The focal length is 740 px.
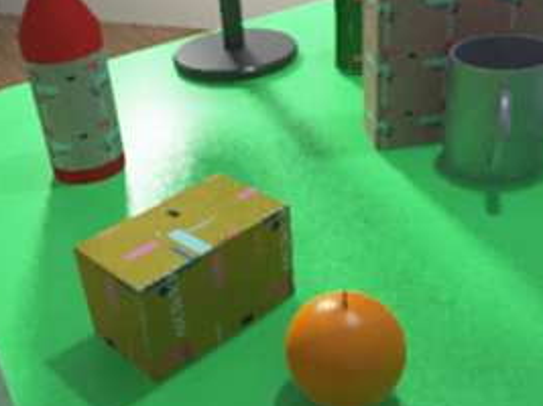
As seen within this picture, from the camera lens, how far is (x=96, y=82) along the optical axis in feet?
2.055

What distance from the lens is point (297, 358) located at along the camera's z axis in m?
0.387

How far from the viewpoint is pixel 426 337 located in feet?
1.498

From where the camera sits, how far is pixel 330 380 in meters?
0.377

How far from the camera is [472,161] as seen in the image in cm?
60.5

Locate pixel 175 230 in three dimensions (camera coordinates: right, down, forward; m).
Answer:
(-0.058, 0.017, 0.449)

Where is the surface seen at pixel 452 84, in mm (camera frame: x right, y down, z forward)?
(139, -91, 597)

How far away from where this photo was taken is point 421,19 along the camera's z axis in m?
0.620

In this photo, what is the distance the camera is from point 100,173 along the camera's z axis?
0.659 meters

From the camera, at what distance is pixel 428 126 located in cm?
66.8

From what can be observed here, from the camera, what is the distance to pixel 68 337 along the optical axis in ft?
1.564
